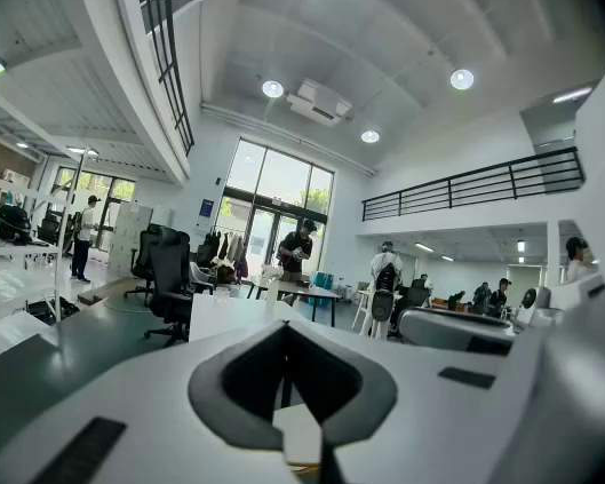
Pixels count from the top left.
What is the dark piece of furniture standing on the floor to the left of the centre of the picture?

A black office chair

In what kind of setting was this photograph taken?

An indoor workspace

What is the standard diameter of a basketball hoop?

About 46 centimetres (18 inches)

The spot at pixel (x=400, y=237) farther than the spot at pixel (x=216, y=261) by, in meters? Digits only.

1.28

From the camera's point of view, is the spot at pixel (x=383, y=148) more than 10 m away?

No

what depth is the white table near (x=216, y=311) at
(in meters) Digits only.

0.84

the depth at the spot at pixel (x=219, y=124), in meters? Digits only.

4.16

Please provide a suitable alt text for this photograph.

A wide-angle view from a gripper shows several people in a bright, high-ceilinged room.

